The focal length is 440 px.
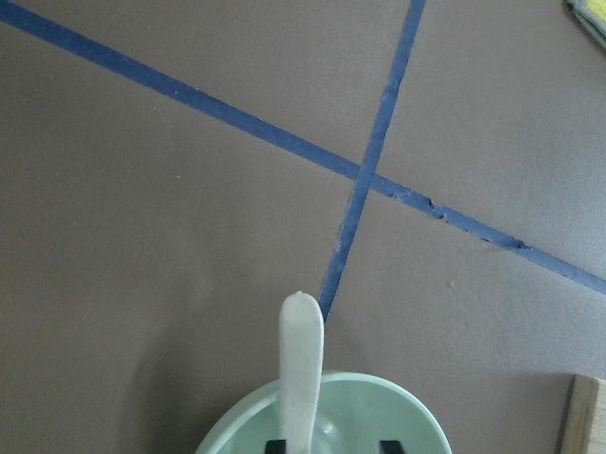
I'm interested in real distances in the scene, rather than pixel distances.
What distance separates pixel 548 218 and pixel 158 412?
281 millimetres

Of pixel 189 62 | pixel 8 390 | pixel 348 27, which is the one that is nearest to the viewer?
pixel 8 390

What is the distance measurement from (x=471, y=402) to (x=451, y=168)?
0.15 m

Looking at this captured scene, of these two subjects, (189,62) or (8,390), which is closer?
(8,390)

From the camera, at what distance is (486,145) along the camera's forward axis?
29.4cm

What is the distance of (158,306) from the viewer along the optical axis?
21.7cm

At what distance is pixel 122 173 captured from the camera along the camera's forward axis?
0.697 ft

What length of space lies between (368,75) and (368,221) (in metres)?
0.09

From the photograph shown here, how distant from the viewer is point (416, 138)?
0.27 m

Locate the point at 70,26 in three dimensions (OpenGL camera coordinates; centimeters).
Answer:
(-10.9, 9.6, -20.6)

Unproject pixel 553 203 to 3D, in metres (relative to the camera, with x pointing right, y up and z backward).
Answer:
(0.179, 0.019, -0.315)

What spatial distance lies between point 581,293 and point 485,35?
0.20 m

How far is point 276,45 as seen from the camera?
24.2cm

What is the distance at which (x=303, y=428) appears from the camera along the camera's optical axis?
0.656ft

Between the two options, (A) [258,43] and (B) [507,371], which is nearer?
(A) [258,43]

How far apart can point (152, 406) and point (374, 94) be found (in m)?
0.21

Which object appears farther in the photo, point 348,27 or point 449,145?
point 449,145

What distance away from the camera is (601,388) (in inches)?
12.05

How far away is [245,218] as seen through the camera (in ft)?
0.77

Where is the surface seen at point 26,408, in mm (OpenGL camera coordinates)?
(-124, -80, -196)

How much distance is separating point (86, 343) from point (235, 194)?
101 millimetres

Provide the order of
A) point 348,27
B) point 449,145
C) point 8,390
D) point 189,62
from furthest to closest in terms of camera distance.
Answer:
point 449,145 → point 348,27 → point 189,62 → point 8,390

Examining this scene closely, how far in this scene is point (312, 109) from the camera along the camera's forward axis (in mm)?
249
